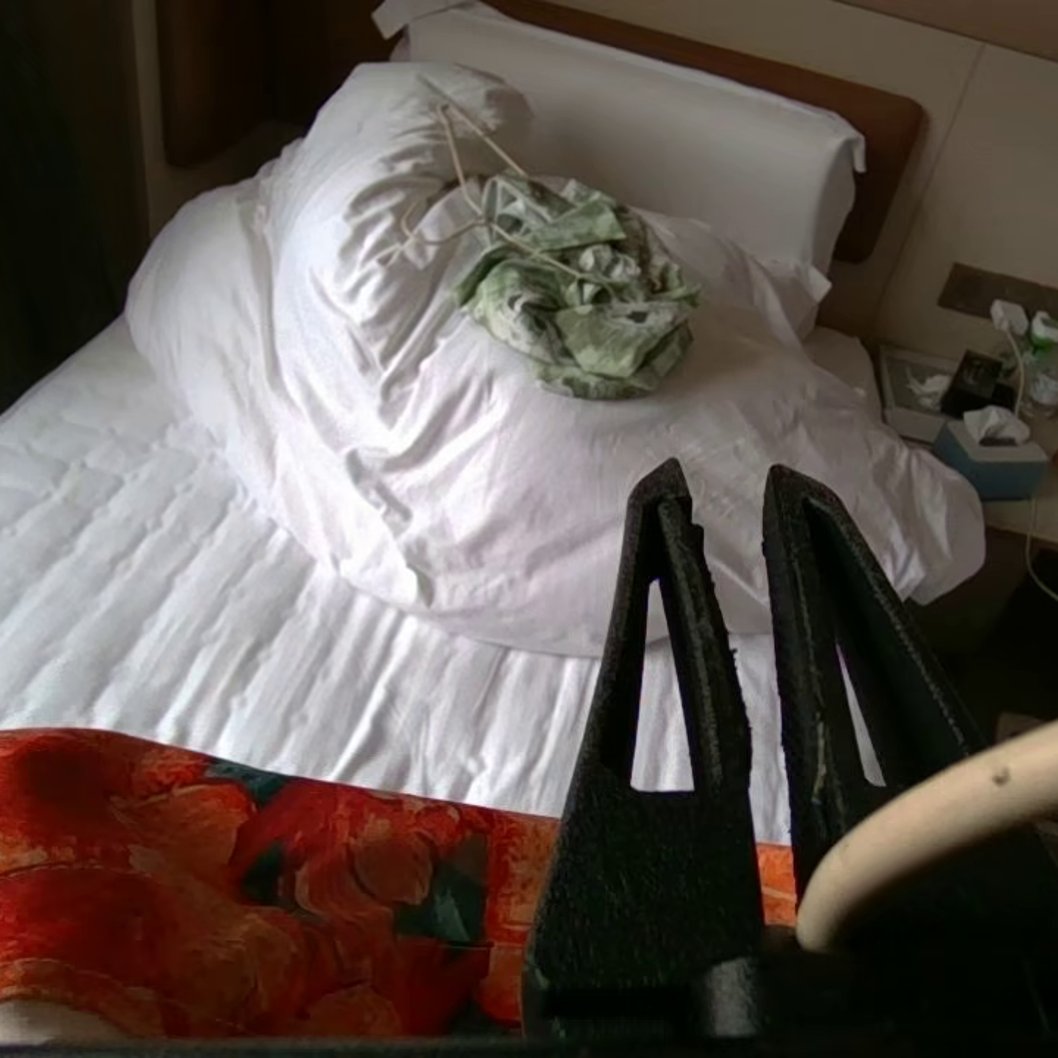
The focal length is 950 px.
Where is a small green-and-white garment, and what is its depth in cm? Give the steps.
Pixel: (600, 335)
Edges: (479, 194), (666, 372)
Apparent size = sqrt((666 - 479)^2 + (372 - 194)^2) = 258 px
Actual size: about 29.4 cm
Depth = focal length * actual size / apparent size = 950 * 29.4 / 258 = 108.3 cm
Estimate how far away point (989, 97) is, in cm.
152.8
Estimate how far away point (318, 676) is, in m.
1.007
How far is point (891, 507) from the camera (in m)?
1.170
